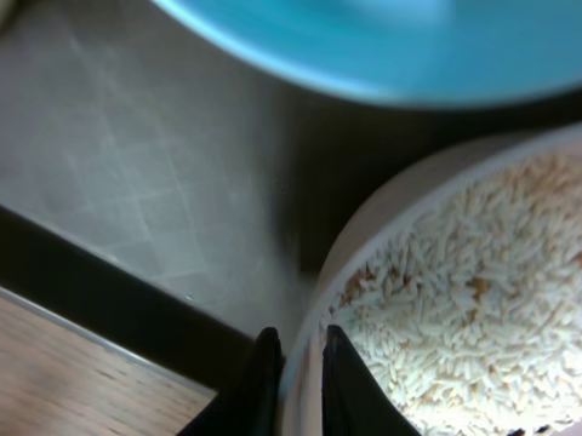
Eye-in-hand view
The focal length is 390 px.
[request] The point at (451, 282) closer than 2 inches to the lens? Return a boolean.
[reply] false
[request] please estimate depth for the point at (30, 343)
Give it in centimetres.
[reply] 12.6 centimetres
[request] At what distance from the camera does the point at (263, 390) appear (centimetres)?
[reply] 6.6 centimetres
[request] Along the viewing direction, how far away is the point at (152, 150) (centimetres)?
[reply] 10.2 centimetres
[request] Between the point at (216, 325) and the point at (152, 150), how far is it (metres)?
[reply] 0.055 metres
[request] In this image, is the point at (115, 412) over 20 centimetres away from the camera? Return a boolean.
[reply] false
